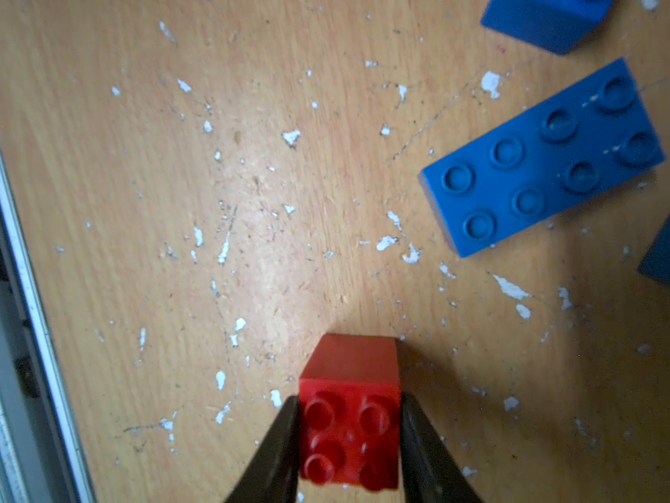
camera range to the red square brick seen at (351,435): 8.5 cm
